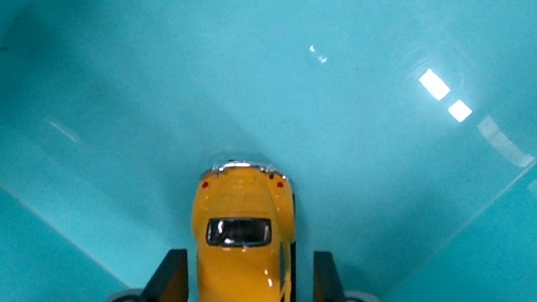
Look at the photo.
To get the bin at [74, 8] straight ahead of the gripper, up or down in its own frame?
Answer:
up
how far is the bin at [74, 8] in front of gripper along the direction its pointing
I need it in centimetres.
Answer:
2
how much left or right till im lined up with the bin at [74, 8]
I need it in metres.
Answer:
0.08 left
